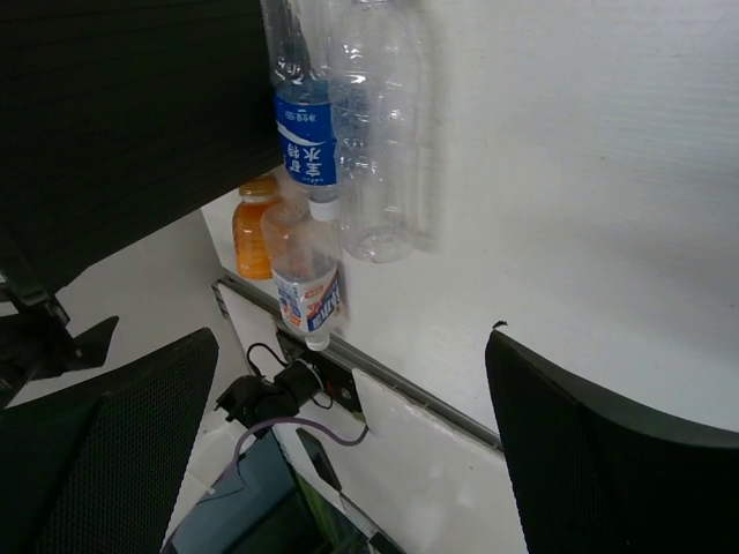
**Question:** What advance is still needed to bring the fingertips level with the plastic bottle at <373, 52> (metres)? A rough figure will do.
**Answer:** About 0.26 m along the axis.

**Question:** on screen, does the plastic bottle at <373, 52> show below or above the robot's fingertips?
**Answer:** In the photo, the plastic bottle at <373, 52> is above the robot's fingertips.

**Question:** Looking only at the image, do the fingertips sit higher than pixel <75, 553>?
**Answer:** Yes.

